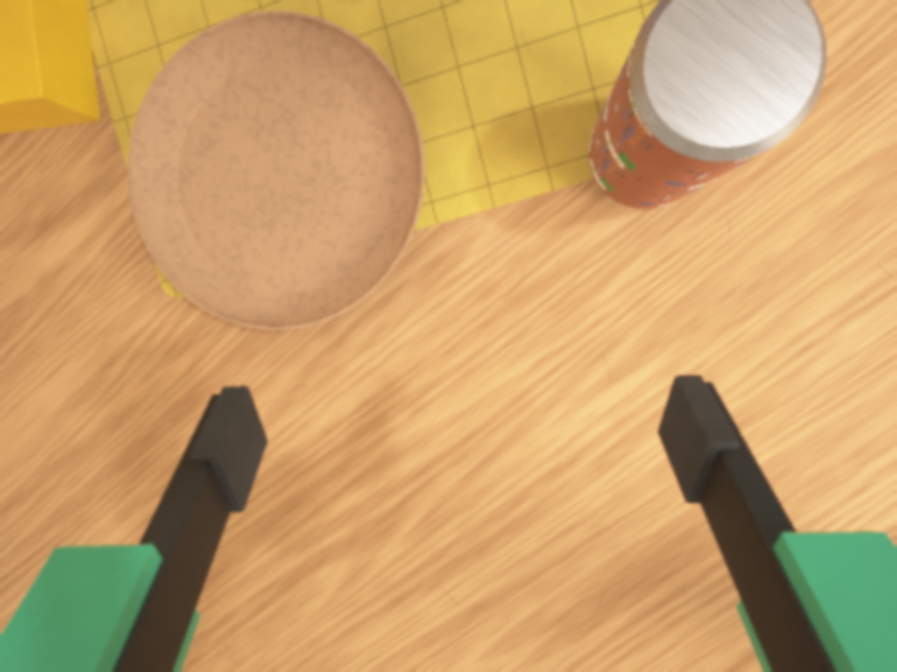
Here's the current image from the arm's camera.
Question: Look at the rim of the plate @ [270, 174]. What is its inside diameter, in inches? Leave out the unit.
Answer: 7.1

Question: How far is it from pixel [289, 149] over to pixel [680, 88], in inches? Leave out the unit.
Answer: 8.9

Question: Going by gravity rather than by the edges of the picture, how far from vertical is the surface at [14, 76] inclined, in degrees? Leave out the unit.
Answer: 90

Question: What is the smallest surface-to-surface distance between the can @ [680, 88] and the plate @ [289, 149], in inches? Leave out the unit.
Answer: 3.6

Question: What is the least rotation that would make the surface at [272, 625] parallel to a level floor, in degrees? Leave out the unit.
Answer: 0

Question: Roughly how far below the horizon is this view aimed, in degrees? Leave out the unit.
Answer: 81

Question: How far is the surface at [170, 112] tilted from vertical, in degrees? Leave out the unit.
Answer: 60

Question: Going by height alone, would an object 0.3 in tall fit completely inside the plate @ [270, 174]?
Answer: yes

